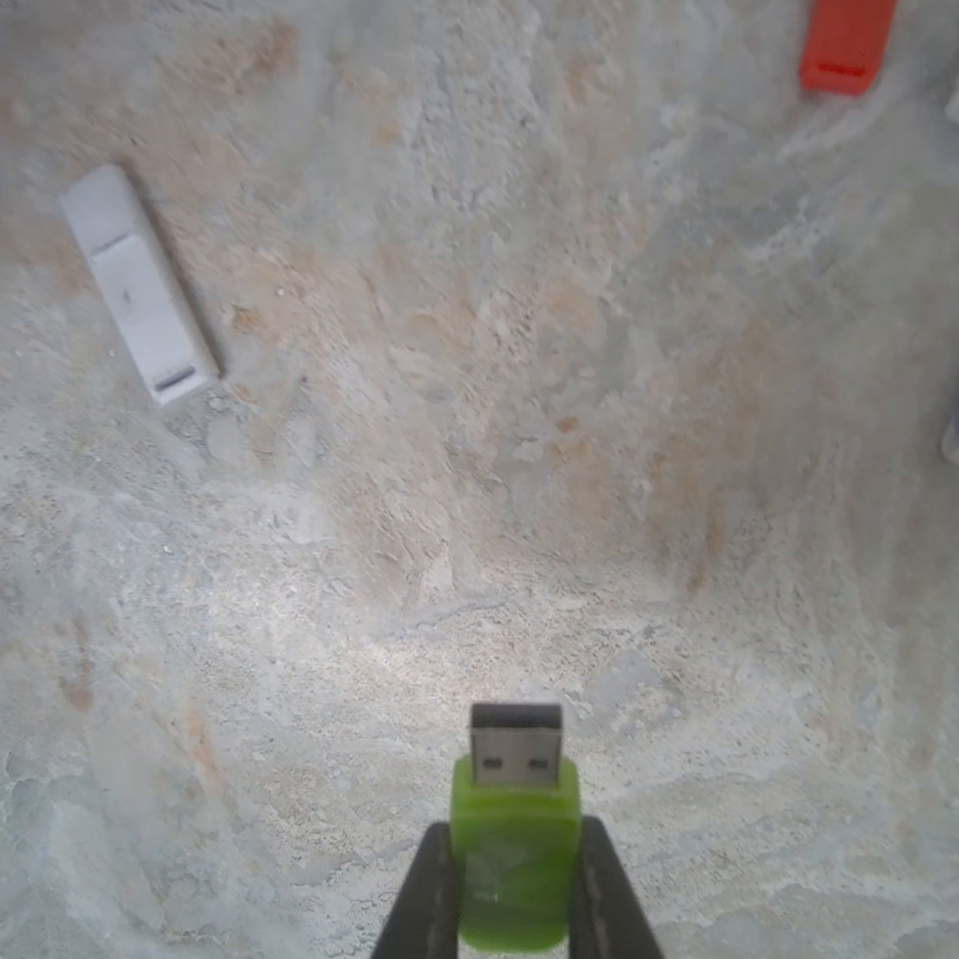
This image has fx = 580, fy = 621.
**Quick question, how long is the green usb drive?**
about 3.8 centimetres

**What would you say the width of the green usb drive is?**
about 2.0 centimetres

